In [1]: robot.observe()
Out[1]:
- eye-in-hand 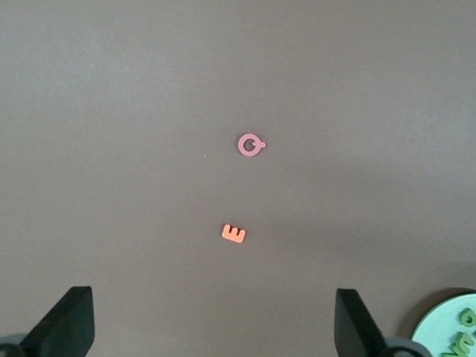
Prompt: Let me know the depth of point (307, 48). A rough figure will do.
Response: 23 inches.

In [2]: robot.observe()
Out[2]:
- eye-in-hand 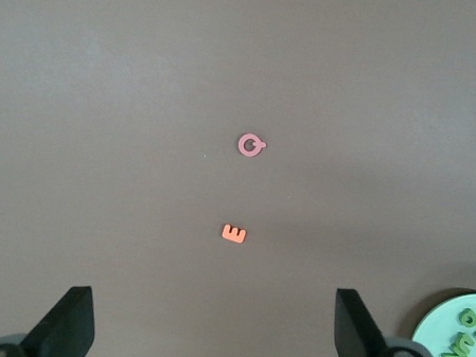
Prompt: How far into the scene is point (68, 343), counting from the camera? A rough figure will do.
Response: 5 inches.

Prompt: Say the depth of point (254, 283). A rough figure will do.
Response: 25 inches.

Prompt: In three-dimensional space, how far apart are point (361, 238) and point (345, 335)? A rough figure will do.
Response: 20 inches.

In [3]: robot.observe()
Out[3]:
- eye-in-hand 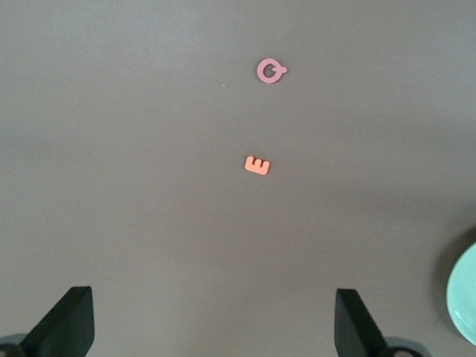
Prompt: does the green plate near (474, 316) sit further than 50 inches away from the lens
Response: No.

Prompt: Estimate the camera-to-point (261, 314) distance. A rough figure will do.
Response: 26 inches.

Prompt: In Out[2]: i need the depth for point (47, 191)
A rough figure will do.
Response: 24 inches.

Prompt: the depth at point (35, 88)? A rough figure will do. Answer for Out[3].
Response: 24 inches.

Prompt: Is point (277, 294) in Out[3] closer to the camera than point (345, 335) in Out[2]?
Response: No.

